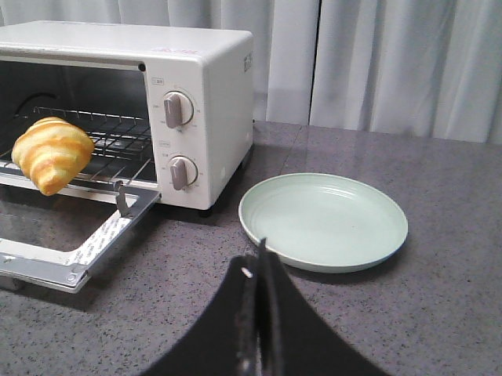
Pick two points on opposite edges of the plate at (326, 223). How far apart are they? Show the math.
Real span: about 19.0 cm
Edge pixels: (238, 212), (407, 233)
Apparent span = sqrt((407 - 238)^2 + (233 - 212)^2) = 170 px
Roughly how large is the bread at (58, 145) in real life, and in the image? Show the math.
Real span: about 7.4 cm
Edge pixels: (26, 176), (77, 128)
Apparent span = sqrt((77 - 26)^2 + (176 - 128)^2) = 70 px
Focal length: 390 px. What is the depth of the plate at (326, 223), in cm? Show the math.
Depth = focal length * real span / apparent span = 390 * 19.0 / 170 = 43.6 cm
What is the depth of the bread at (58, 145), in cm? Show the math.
Depth = focal length * real span / apparent span = 390 * 7.4 / 70 = 41.2 cm
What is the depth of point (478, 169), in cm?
63.4
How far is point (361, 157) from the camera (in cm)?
67.2
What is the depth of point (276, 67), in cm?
77.1
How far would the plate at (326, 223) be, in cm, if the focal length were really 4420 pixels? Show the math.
Depth = focal length * real span / apparent span = 4420 * 19.0 / 170 = 494.0 cm
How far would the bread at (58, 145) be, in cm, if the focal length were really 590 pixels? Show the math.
Depth = focal length * real span / apparent span = 590 * 7.4 / 70 = 62.4 cm
